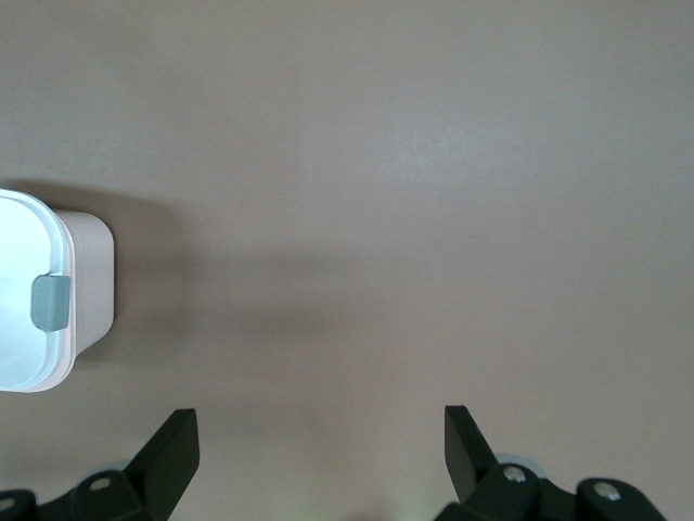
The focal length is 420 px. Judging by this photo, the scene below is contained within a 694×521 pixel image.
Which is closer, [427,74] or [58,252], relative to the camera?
[58,252]

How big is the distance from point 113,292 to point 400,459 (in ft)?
1.710

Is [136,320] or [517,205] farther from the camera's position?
[136,320]

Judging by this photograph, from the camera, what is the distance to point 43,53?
0.589m

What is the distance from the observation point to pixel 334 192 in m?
0.608

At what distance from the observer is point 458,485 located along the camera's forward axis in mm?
135

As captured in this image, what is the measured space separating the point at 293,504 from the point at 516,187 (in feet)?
2.018

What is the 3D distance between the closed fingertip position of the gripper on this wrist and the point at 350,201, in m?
0.470

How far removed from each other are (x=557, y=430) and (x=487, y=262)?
0.969 feet

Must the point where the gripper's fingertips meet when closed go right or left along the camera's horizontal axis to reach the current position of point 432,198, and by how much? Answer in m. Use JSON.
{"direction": "right", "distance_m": 0.130}

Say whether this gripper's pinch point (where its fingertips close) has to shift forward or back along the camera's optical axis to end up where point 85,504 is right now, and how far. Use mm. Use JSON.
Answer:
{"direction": "back", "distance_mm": 67}

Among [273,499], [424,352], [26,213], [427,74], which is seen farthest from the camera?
[273,499]

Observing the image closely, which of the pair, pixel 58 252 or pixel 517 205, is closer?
pixel 58 252

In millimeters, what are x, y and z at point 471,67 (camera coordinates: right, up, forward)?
(168, 268, 575)

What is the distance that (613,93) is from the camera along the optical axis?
574 millimetres

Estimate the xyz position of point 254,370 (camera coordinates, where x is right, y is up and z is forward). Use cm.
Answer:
(-14.9, -17.0, 65.6)

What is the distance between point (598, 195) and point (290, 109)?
0.457 metres

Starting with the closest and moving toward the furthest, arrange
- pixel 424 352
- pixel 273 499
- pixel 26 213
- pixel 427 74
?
pixel 26 213, pixel 427 74, pixel 424 352, pixel 273 499

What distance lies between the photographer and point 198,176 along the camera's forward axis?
0.610 meters

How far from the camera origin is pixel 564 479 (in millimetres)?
668

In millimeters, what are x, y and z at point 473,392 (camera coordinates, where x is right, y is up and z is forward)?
(192, -202, 650)

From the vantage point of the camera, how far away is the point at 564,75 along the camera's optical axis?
0.573 metres

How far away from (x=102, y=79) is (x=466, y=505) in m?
0.700

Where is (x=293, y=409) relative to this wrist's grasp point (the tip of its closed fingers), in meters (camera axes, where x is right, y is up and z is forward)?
(-0.078, -0.174, 0.500)

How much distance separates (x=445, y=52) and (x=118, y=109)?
0.469 m

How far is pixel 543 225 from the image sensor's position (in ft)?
1.989

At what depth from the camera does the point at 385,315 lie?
635mm
